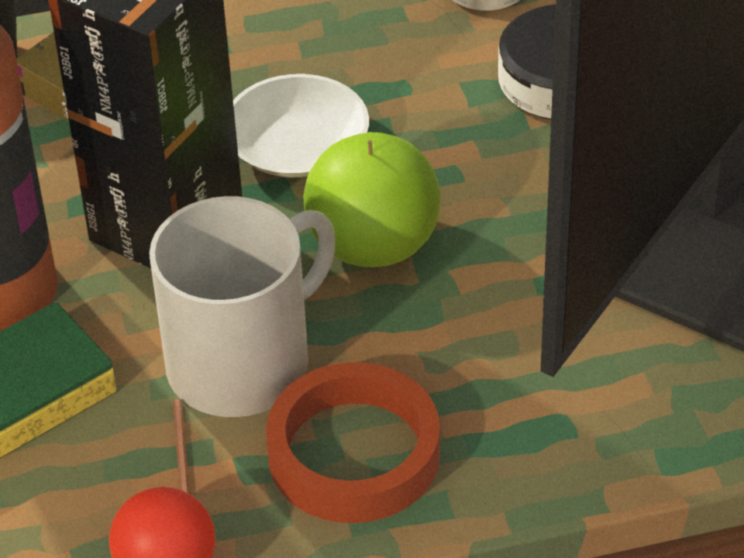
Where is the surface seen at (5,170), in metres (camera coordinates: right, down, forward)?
(-0.207, -0.062, 1.264)

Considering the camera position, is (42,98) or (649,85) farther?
(42,98)

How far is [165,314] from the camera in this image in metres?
1.258

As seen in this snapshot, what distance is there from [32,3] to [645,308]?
32.95 inches

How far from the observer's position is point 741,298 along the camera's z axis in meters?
1.336

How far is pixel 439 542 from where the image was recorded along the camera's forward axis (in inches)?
48.41

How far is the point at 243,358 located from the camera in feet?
4.133

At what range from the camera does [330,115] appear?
4.795ft

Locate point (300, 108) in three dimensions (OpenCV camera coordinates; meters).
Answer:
(-0.047, -0.112, 1.468)

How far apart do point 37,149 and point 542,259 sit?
13.43 inches

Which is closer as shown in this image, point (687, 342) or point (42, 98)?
point (687, 342)

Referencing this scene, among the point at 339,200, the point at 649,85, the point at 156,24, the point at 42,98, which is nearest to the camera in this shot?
the point at 649,85

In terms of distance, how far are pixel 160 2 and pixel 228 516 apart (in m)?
0.289

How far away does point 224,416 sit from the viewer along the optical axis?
1.296 meters

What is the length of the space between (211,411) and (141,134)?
165mm

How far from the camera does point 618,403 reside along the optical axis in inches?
50.98

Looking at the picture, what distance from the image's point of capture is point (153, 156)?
1299mm
